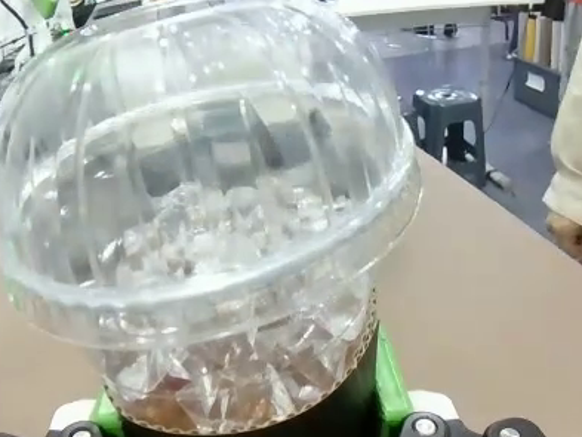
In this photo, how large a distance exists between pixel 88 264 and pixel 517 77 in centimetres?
359.9

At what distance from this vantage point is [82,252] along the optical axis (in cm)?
8.2

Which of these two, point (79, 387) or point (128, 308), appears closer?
point (128, 308)

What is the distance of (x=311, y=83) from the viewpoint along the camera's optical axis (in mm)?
89

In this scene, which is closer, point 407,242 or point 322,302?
point 322,302

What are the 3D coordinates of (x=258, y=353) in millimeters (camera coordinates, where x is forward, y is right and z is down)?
(92, -6, 24)

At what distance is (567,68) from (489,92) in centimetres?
88.4

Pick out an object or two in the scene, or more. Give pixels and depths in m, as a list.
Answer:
- dome (200, 157): 0.083 m

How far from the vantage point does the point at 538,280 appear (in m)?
0.448

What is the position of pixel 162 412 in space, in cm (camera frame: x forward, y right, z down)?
(9.6, -2.5, 3.7)

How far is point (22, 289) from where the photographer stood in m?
0.081

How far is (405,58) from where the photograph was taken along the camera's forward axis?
4339mm

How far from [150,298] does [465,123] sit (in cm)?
249.9

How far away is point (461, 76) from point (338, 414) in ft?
13.175

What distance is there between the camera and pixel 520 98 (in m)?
3.240

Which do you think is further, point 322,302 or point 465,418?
point 465,418

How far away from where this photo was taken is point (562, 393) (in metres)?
0.336

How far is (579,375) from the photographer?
347 mm
